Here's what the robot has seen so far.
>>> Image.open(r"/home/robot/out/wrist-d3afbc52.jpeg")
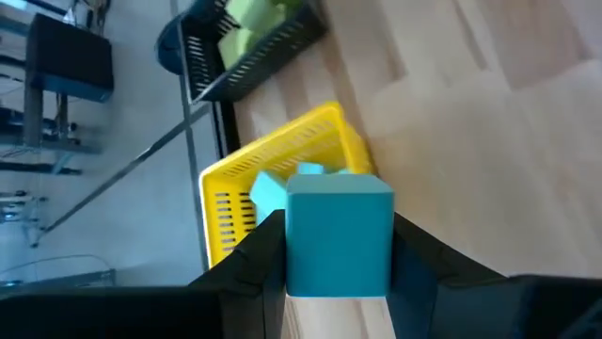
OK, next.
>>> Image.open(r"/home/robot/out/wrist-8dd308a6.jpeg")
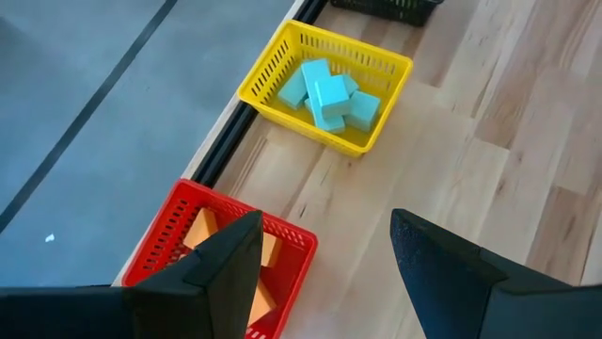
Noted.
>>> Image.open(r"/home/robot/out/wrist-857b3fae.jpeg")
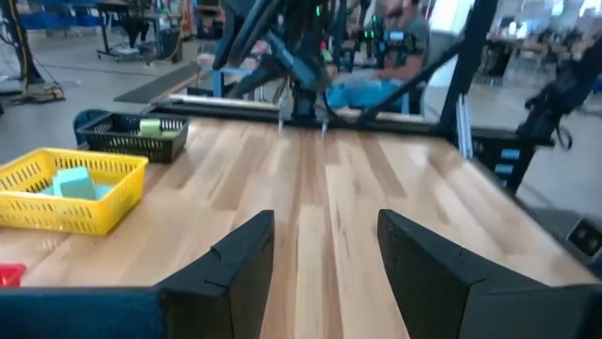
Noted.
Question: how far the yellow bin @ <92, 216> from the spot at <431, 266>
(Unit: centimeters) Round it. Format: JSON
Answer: {"result_cm": 37}

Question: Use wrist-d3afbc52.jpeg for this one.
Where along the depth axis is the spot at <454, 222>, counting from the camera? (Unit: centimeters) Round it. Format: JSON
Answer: {"result_cm": 19}

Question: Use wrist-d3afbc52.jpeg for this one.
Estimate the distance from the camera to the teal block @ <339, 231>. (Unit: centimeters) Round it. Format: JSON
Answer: {"result_cm": 8}

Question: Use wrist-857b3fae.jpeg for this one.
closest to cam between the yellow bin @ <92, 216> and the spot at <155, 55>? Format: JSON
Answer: {"result": "yellow bin @ <92, 216>"}

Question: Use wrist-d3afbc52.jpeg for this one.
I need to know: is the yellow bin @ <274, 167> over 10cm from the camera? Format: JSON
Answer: {"result": true}

